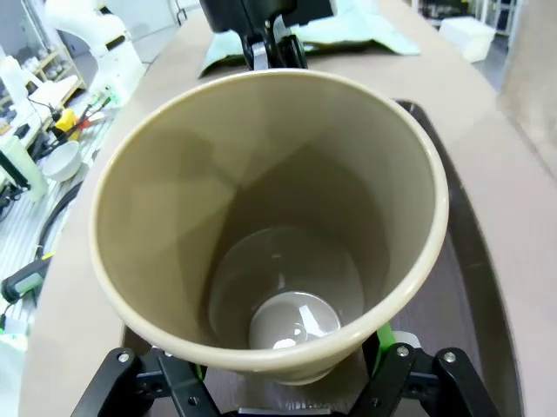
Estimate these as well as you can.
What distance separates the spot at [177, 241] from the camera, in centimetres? 12.2 centimetres
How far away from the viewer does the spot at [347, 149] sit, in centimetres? 11.9 centimetres
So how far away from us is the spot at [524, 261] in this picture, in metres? 0.219 metres
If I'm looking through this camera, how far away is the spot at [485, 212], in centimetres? 25.4 centimetres
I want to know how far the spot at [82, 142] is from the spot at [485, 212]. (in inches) 35.0 inches
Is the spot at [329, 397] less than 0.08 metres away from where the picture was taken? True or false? false
